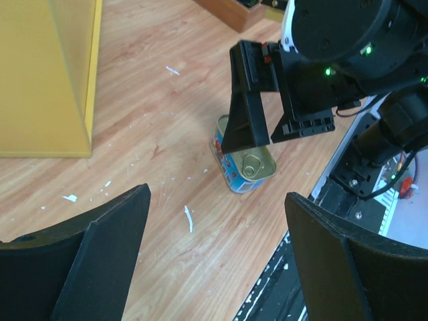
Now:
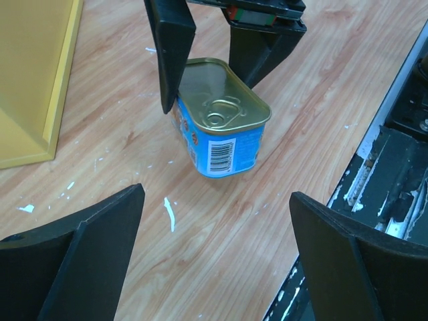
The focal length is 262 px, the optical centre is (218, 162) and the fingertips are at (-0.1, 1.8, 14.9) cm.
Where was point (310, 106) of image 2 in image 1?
[287, 153]
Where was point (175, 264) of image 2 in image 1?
[193, 255]
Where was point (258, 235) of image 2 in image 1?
[248, 241]
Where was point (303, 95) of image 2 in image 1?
[283, 144]
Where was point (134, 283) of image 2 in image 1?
[164, 266]
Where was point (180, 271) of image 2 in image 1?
[196, 260]
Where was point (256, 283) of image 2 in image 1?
[244, 273]
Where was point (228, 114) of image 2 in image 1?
[256, 168]
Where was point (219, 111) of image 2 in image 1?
[251, 165]
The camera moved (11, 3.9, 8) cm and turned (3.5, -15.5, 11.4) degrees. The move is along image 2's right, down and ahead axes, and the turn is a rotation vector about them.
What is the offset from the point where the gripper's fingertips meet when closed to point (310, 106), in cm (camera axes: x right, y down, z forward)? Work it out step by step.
Same point in image 1: (287, 153)
Lens distortion: small
Corrected for the turn = (287, 153) rotated by (-3.5, 15.5, -11.4) degrees = (368, 146)
Shift in x = 368 - 310 = 58 px
Pixels from centre = 368 - 218 = 150 px
Depth = (focal length · move right - pixels from centre · move ahead) / shift = (262 · 11 - 150 · 8) / 58 = (2882 - 1200) / 58 = 1682 / 58 = 29.0 cm
Right of the camera ≈ 10.3 cm
Down from the camera ≈ -6.3 cm
From the fingertips = (right, down, depth) - fingertips = (10.3, -6.3, 29.0) - (-0.1, 1.8, 14.9) = (10.4, -8.1, 14.1) cm
Would closing now pinch that exact spot? no
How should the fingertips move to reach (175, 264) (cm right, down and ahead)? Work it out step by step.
Same point in image 1: (193, 255)
Lens distortion: small
Corrected for the turn = (193, 255) rotated by (-3.5, 15.5, -11.4) degrees = (286, 272)
Shift in x = 286 - 175 = 111 px
Pixels from centre = 286 - 218 = 68 px
Depth = (focal length · move right - pixels from centre · move ahead) / shift = (262 · 11 - 68 · 8) / 111 = (2882 - 544) / 111 = 2338 / 111 = 21.1 cm
Right of the camera = (x - centre x) · depth / focal length = (175 - 218) · 21.1 / 262 = -3.5 cm
Down from the camera = (y - centre y) · depth / focal length = (264 - 162) · 21.1 / 262 = 8.2 cm
From the fingertips = (right, down, depth) - fingertips = (-3.5, 8.2, 21.1) - (-0.1, 1.8, 14.9) = (-3.4, 6.4, 6.2) cm
Would closing now pinch that exact spot? no
